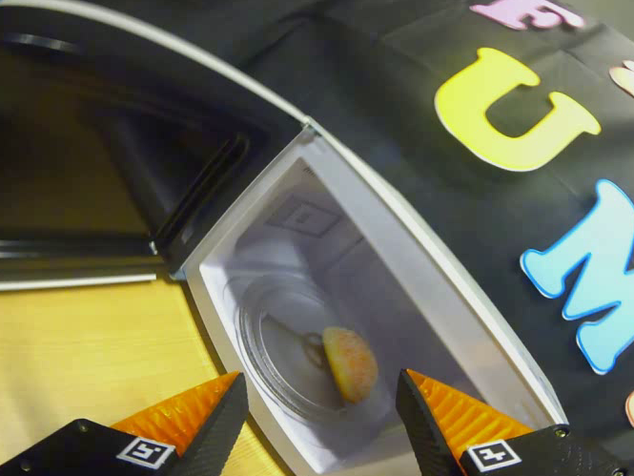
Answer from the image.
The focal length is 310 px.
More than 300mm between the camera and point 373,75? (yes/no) yes
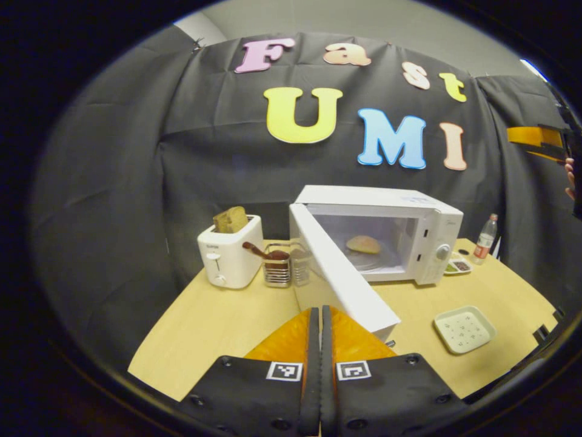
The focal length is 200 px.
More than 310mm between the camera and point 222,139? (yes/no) yes
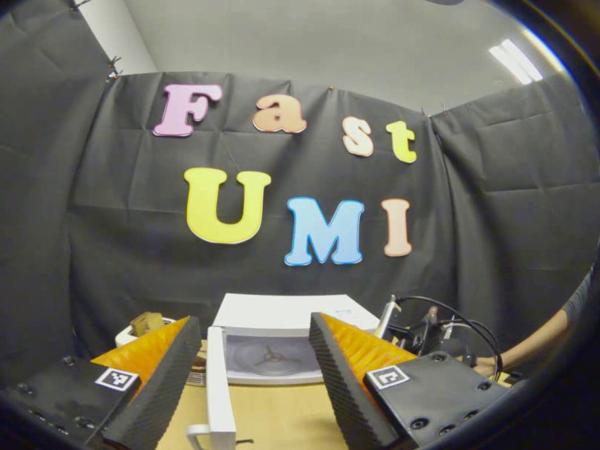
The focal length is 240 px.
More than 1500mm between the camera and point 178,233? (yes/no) no
